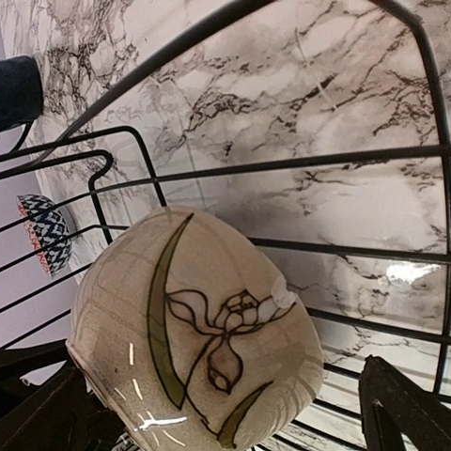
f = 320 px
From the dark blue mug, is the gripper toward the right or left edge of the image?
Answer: right
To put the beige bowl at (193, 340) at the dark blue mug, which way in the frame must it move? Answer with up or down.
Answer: up
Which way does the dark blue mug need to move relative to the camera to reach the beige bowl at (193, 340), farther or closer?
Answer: closer
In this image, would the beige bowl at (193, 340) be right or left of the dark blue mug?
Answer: right
